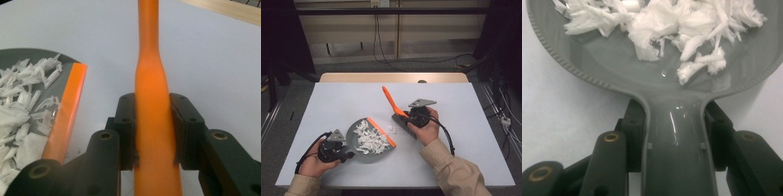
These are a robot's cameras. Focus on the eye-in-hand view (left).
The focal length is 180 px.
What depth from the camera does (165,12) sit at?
30.0 centimetres

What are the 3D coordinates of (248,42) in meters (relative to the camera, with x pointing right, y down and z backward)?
(0.162, -0.077, -0.236)

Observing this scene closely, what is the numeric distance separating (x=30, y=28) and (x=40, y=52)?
112mm

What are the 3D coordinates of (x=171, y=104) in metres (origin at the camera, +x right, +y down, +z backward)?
(0.024, 0.004, -0.105)

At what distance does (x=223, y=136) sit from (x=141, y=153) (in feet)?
0.121

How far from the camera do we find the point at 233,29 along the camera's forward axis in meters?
0.257

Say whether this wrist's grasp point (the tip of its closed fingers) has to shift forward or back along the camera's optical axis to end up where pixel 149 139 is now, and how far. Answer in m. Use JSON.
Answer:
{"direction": "back", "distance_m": 0.025}

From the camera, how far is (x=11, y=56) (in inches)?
8.53

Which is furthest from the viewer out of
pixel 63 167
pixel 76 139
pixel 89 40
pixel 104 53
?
pixel 89 40

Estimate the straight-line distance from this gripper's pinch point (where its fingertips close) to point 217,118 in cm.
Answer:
9.5

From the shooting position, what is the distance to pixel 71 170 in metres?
0.065

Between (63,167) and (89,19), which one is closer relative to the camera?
(63,167)

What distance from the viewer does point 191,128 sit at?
0.248 ft

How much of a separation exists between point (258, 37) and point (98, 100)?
0.236m

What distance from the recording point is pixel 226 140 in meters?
0.066

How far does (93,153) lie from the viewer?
6.2cm

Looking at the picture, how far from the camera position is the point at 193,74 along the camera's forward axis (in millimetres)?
208

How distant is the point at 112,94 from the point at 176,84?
0.244ft

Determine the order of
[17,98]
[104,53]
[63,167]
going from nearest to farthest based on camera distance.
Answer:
[63,167]
[17,98]
[104,53]

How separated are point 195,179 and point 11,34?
0.338 m

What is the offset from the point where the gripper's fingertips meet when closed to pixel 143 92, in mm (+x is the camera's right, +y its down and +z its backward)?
(-5, -12, -1)

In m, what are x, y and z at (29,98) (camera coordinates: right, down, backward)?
(-0.111, 0.000, -0.196)

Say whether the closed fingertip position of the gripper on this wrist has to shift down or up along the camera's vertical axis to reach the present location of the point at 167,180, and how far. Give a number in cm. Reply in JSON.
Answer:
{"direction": "down", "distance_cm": 2.7}

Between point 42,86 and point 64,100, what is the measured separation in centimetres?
3.5

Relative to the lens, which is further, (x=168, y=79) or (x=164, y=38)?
(x=164, y=38)

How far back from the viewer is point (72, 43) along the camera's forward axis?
26.7 cm

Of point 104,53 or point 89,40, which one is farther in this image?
point 89,40
